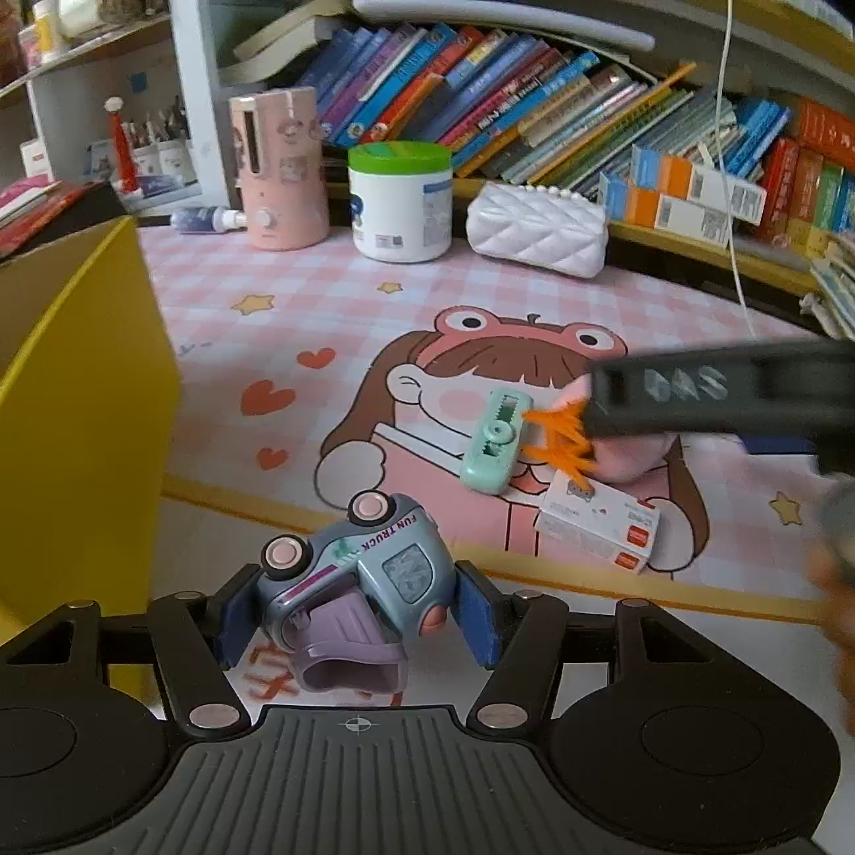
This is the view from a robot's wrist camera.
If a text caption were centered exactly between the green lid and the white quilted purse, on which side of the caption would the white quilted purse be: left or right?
Right
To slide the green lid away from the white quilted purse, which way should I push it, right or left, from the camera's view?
Left
